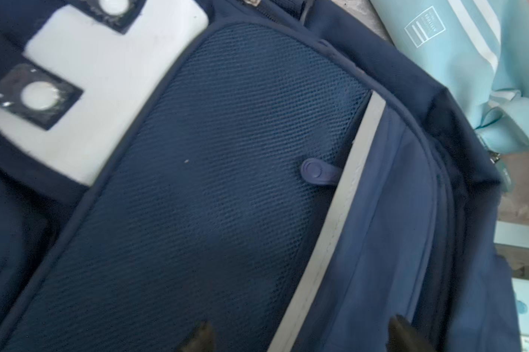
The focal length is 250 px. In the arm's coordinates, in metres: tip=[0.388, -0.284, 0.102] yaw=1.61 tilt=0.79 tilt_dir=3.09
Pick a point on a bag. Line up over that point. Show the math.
Bag: at (207, 223)
Spot straight below the gripper: (294, 321)
Error right in the image ~ -0.041 m
Error up in the image ~ 0.042 m
Image right, in the arm's axes = (cos(yaw), sin(yaw)) = (cos(1.61), sin(1.61)) = (-0.039, 0.999)
Image up, in the arm's axes = (-sin(yaw), cos(yaw)) = (-0.999, -0.039)
Move = error right * image right + error up * image up = -0.041 * (-0.039, 0.999) + 0.042 * (-0.999, -0.039) = (-0.040, -0.043) m
Goal = tip + move = (0.388, -0.284) + (-0.040, -0.043) = (0.348, -0.327) m
Length of the move = sqrt((-0.040)**2 + (-0.043)**2) = 0.059 m
Lined up before the move (within 0.02 m)? 0.059 >= 0.02, so no
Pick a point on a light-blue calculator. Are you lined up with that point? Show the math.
Light-blue calculator: at (520, 241)
Spot straight below the gripper: (294, 321)
Error right in the image ~ 0.180 m
Error up in the image ~ 0.040 m
Image right, in the arm's axes = (cos(yaw), sin(yaw)) = (cos(1.61), sin(1.61)) = (-0.039, 0.999)
Image up, in the arm's axes = (-sin(yaw), cos(yaw)) = (-0.999, -0.039)
Move = error right * image right + error up * image up = 0.180 * (-0.039, 0.999) + 0.040 * (-0.999, -0.039) = (-0.047, 0.178) m
Goal = tip + move = (0.388, -0.284) + (-0.047, 0.178) = (0.341, -0.106) m
Length of the move = sqrt((-0.047)**2 + 0.178**2) = 0.184 m
Lined up (within 0.02 m)? 0.184 >= 0.02, so no
